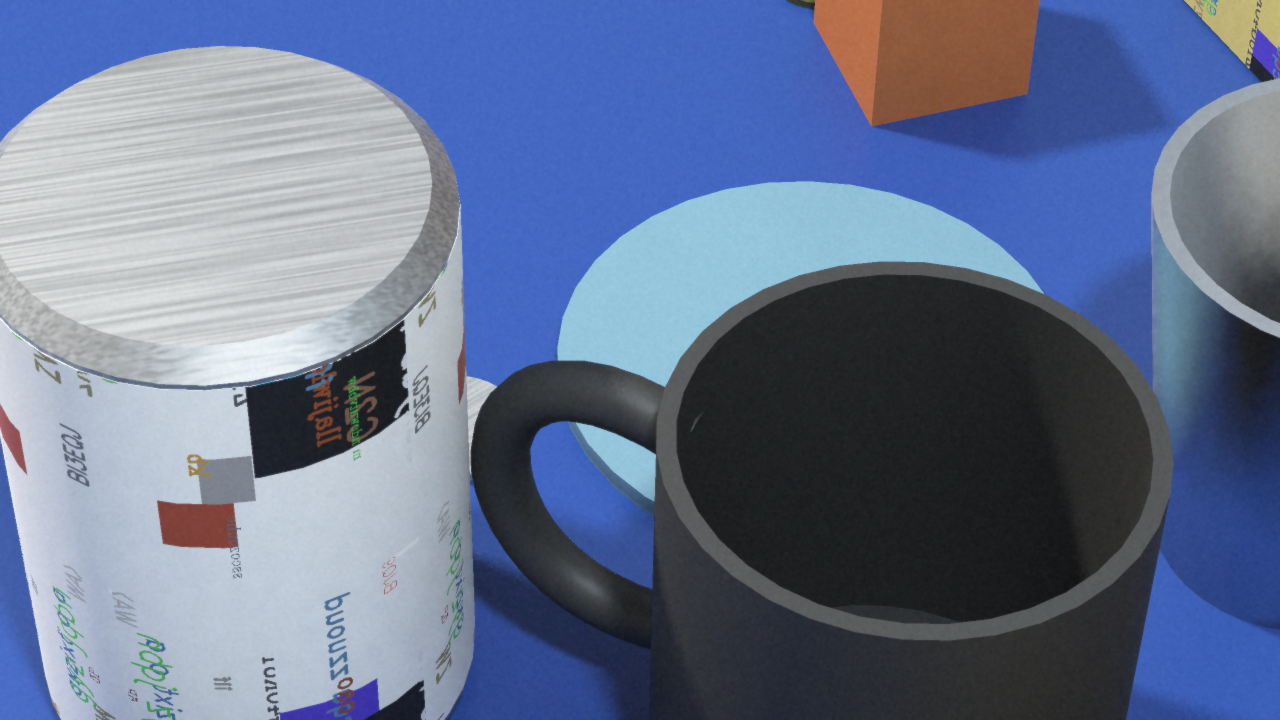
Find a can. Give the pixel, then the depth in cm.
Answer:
(237,393), 46.2 cm

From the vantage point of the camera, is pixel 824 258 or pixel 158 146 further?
pixel 824 258

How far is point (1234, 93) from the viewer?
1.801 feet

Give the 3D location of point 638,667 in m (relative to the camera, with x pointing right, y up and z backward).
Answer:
(0.000, -0.053, -0.561)

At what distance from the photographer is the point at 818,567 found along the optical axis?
55.7 centimetres

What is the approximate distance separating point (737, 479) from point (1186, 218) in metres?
0.09

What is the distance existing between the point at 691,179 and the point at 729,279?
0.03m

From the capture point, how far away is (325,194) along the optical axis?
18.98 inches

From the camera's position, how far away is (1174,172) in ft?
1.76

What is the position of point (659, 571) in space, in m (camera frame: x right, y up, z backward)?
(0.003, -0.032, -0.493)

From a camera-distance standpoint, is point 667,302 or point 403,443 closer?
point 403,443

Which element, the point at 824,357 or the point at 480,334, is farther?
the point at 480,334

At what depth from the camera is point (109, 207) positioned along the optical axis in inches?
18.88

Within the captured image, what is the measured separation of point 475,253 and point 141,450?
170 millimetres

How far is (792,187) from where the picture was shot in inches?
25.25

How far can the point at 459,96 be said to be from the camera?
2.182 feet

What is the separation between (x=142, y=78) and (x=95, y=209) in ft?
0.10

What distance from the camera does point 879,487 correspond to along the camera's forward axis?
54.4 centimetres
